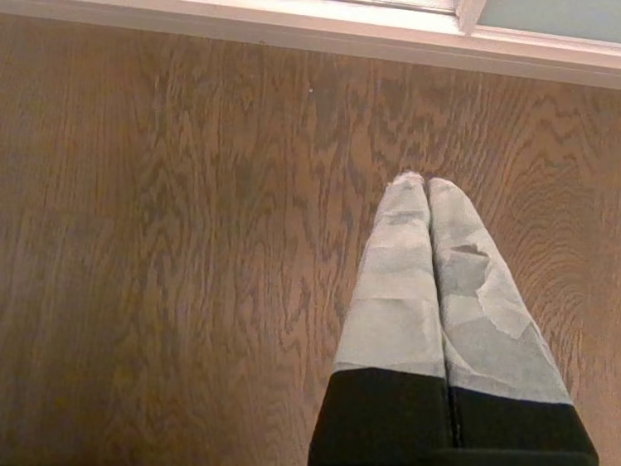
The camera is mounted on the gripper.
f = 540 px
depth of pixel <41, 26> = 662 mm
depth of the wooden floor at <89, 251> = 641 mm
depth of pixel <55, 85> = 656 mm
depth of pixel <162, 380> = 626 mm
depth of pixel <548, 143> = 606 mm
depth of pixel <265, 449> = 613 mm
